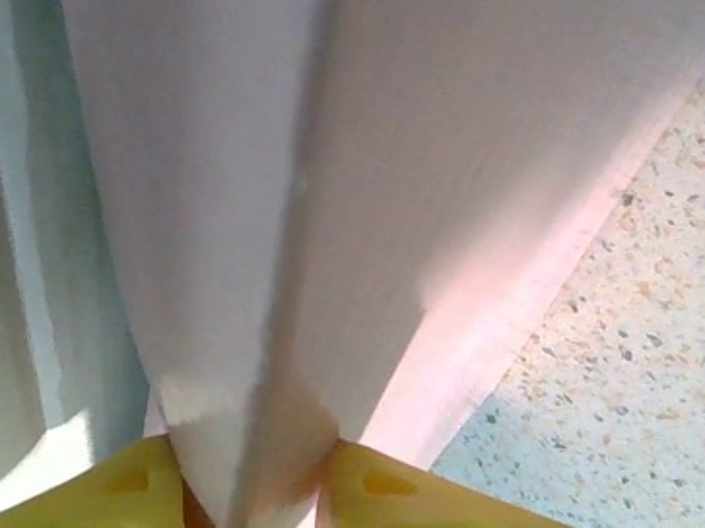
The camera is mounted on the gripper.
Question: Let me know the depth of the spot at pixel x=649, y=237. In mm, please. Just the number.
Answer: 179

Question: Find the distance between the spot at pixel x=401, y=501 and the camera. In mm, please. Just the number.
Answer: 78

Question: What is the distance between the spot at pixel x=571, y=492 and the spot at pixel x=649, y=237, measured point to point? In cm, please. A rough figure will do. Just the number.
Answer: 9

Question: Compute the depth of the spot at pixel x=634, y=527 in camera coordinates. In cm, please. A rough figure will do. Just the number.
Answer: 23

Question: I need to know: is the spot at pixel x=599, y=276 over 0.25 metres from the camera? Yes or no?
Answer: no

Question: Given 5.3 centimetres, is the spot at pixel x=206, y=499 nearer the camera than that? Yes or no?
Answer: no

